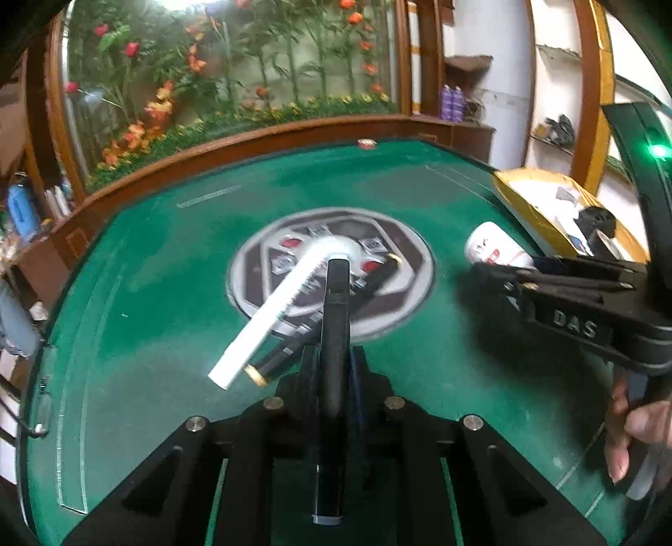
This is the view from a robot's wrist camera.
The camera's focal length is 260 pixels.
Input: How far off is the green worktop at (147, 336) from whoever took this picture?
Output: It's roughly 17.9 centimetres from the lens.
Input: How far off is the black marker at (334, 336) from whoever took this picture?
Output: It's roughly 12.0 centimetres from the lens.
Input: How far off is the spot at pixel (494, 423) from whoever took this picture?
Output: It's roughly 11.6 centimetres from the lens.
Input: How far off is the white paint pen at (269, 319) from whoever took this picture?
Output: It's roughly 17.5 centimetres from the lens.
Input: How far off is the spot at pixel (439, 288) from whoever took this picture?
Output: It's roughly 20.3 centimetres from the lens.
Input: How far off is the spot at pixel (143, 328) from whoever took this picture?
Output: It's roughly 18.6 centimetres from the lens.
